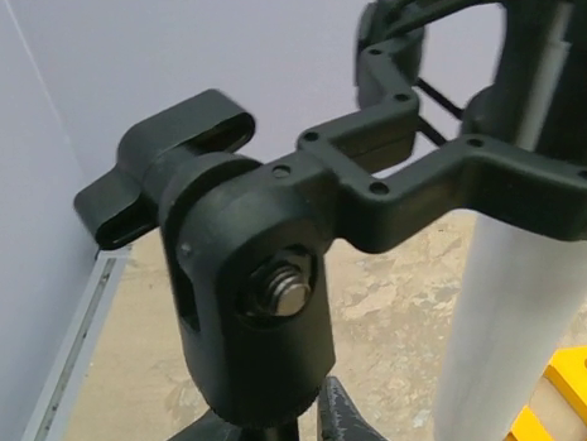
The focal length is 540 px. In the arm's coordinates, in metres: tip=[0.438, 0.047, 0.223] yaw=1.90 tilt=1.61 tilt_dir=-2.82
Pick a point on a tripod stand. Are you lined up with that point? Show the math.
Tripod stand: pixel (249, 296)
Where the gripper would land if lowered vertically: below the picture
Error right in the picture: about 0.003 m
Error up in the picture: about -0.031 m (measured in the arm's xy plane; from this camera angle, the point appears above the landing spot)
Picture right, in the arm's axes = (cos(yaw), sin(yaw)) = (cos(1.90), sin(1.90)) = (-0.323, 0.946)
Picture up, in the arm's axes = (-sin(yaw), cos(yaw)) = (-0.946, -0.323)
Move = error right * picture right + error up * picture up = 0.003 * (-0.323, 0.946) + (-0.031) * (-0.946, -0.323) = (0.028, 0.013) m
Target = tip + move = (0.438, 0.047) + (0.028, 0.013) = (0.466, 0.060) m
Distance to move = sqrt(0.028^2 + 0.013^2) = 0.031 m
Lined up (within 0.02 m)? 0.031 >= 0.02, so no
